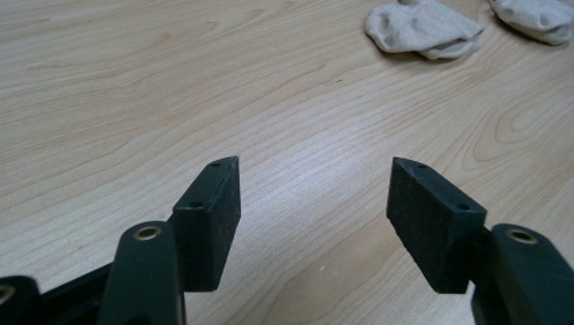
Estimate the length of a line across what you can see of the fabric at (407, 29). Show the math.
Physical span ≈ 10.6 cm
Endpoints: (366, 29), (481, 29)
Apparent span = 481 - 366 = 115 px
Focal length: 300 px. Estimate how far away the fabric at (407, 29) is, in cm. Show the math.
Distance = focal length * physical span / apparent span = 300 * 10.6 / 115 = 27.7 cm
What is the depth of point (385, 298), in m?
0.141
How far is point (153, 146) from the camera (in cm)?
17.7
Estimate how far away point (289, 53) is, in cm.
24.5
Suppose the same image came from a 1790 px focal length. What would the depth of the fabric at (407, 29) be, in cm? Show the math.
Distance = focal length * physical span / apparent span = 1790 * 10.6 / 115 = 165.0 cm
